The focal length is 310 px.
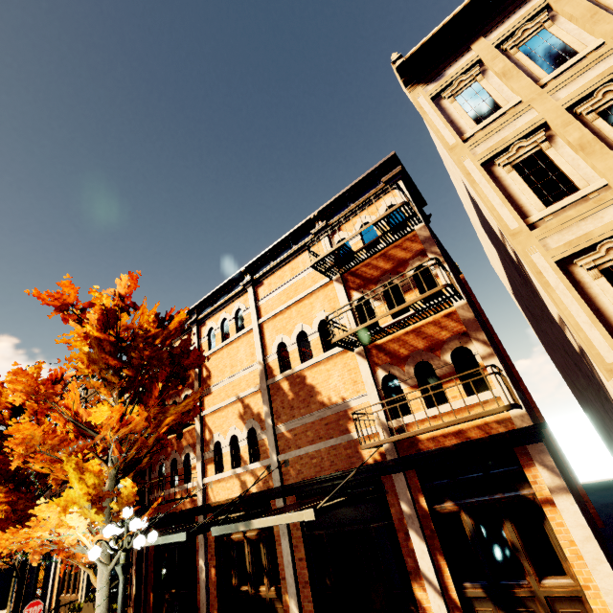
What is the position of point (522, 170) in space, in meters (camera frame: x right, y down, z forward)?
(4.84, -3.06, 6.87)

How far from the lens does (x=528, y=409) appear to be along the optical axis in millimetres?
9922

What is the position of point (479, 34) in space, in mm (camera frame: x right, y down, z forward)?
(4684, -7357, 8305)

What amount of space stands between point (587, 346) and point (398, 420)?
13.8 feet

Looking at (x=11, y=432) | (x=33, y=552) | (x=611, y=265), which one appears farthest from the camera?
(x=11, y=432)

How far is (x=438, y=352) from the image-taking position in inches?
306

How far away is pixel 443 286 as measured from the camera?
6758mm

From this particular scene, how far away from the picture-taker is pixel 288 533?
29.1 ft

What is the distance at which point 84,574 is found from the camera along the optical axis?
14.9 meters

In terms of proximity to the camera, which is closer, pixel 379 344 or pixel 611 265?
pixel 611 265

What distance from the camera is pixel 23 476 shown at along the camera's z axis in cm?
1169

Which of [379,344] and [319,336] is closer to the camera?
[379,344]

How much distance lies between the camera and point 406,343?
8.35 m

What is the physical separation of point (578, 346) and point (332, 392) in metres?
6.03

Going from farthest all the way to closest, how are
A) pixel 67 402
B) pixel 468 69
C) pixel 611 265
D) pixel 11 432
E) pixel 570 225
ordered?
pixel 67 402, pixel 468 69, pixel 11 432, pixel 570 225, pixel 611 265

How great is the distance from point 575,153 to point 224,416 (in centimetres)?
1291

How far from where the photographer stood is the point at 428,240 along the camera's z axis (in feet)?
28.2

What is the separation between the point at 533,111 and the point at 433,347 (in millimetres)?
5849

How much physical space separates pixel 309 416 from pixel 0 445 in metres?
14.1

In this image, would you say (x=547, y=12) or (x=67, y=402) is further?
(x=67, y=402)

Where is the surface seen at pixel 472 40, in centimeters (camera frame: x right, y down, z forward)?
(455, -728, 839)

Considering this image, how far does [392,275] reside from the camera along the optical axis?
9180mm

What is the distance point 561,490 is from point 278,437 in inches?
288
